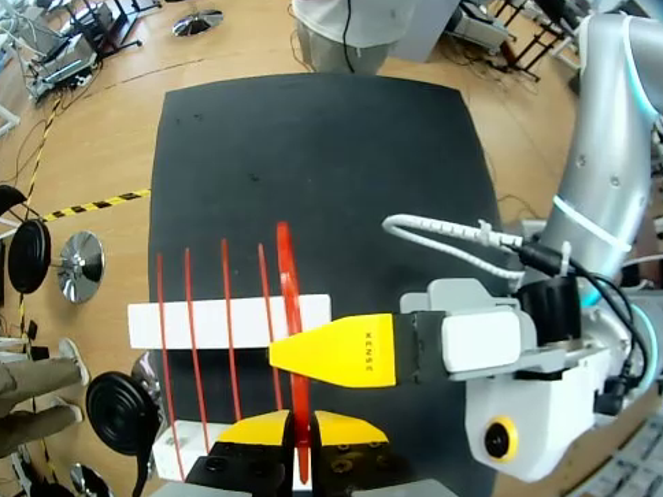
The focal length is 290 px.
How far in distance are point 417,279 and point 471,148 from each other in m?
0.330

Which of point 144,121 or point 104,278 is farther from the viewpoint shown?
point 144,121

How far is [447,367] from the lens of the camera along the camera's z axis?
93mm

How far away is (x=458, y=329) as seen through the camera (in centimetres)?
9.5

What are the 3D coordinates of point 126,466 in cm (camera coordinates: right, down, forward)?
(-109.7, 114.3, 92.9)

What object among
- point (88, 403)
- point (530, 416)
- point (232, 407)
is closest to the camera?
point (530, 416)

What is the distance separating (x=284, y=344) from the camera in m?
0.106

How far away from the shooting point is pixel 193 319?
33.1 centimetres

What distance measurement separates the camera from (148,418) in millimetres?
686

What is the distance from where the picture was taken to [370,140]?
20.92 inches

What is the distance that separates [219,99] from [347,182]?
32.0 cm

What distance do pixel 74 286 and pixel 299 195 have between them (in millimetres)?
1415

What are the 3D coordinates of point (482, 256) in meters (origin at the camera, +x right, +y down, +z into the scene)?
(0.297, 0.008, 0.516)

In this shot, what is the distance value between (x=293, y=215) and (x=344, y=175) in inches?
4.62

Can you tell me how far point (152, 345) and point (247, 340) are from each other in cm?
13.4

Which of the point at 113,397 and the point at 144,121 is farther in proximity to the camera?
the point at 144,121

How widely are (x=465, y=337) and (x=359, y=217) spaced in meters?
0.414

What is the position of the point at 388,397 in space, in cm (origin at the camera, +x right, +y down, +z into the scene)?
(10.3, 25.4, 44.8)

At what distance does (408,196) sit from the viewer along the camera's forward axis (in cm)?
51.9

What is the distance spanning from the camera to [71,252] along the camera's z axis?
1.090 meters

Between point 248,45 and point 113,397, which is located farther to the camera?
point 248,45

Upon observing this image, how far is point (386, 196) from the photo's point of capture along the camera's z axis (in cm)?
51.3

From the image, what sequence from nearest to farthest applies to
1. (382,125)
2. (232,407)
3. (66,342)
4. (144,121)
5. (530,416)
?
(530,416) → (232,407) → (382,125) → (66,342) → (144,121)
